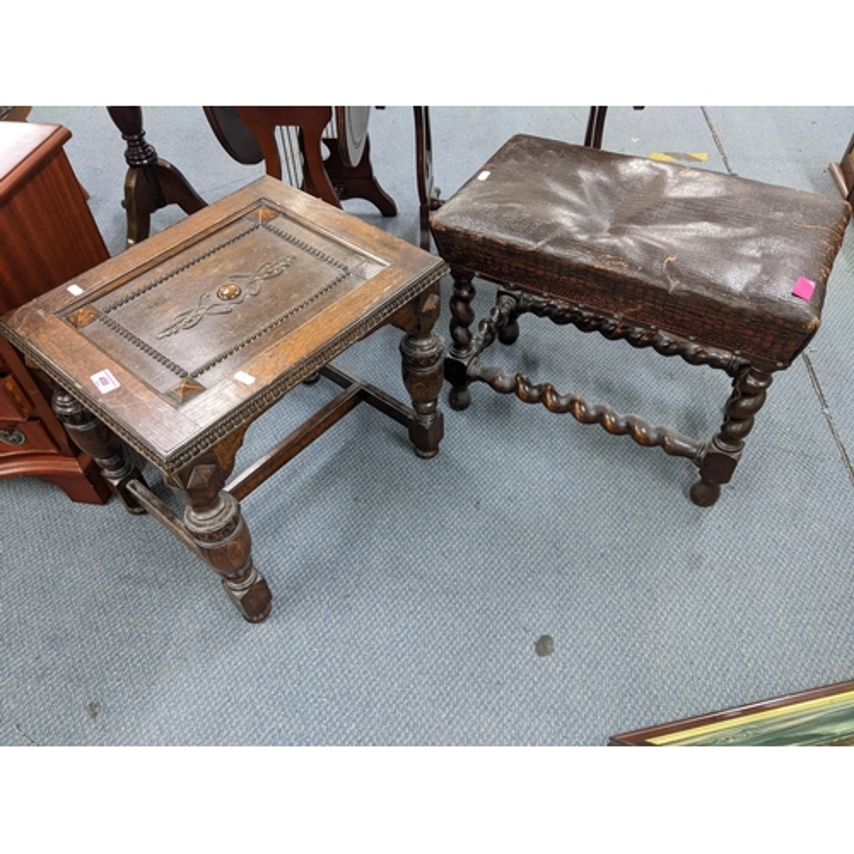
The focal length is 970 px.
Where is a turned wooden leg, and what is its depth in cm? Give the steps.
Position in the image: (222, 530)
Opposite edges: (200, 458), (253, 622)
Apparent size = sqrt((253 - 200)**2 + (622 - 458)**2) = 172 px
Real size ~ 22.9 cm
Depth = focal length * real size / apparent size = 970 * 22.9 / 172 = 129.1 cm
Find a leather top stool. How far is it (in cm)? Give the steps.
Position in the image: (639, 275)
Opposite edges: (434, 238), (820, 313)
Apparent size = sqrt((820 - 434)**2 + (313 - 238)**2) = 393 px
Real size ~ 58.8 cm
Depth = focal length * real size / apparent size = 970 * 58.8 / 393 = 145.1 cm
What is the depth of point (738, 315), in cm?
133.9
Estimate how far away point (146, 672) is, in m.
1.46
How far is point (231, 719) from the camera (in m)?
1.41
